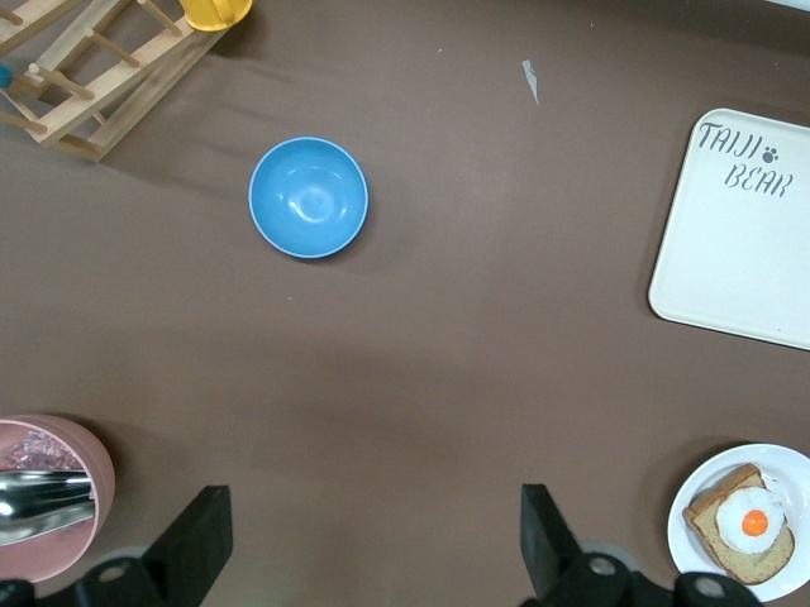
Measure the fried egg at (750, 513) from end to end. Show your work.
Actual size ≈ 8.8 cm
Opposite edges: (750, 487), (750, 553)
Size in the image = 553 − 487 = 66 px
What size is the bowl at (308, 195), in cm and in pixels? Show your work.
Actual size ≈ 13.6 cm
Opposite edges: (308, 137), (308, 257)
Size in the image = 257 − 137 = 120 px
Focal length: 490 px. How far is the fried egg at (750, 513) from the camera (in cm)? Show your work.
Distance = focal length × actual size / size in the image = 490 × 8.8 / 66 = 65.3 cm
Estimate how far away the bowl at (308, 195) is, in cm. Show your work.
Distance = focal length × actual size / size in the image = 490 × 13.6 / 120 = 55.5 cm
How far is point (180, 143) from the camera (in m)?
0.59
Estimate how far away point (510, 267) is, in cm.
61.3
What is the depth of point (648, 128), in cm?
59.3
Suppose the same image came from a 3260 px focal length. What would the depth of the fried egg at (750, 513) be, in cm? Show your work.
Distance = focal length × actual size / size in the image = 3260 × 8.8 / 66 = 434.7 cm
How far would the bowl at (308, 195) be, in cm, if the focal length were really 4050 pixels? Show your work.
Distance = focal length × actual size / size in the image = 4050 × 13.6 / 120 = 459.0 cm
